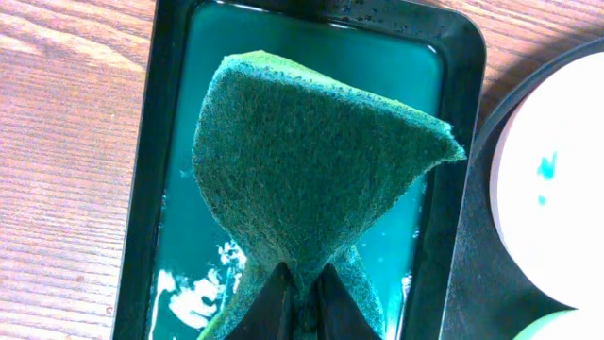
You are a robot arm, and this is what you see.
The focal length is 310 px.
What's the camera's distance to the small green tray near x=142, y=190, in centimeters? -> 17.0 centimeters
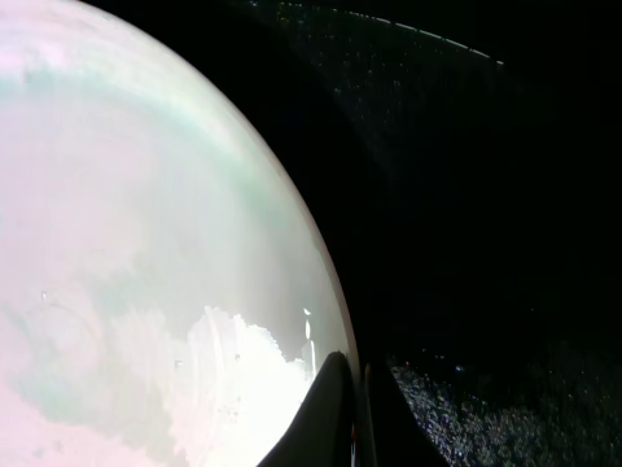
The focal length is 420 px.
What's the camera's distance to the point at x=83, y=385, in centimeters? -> 12.7 centimeters
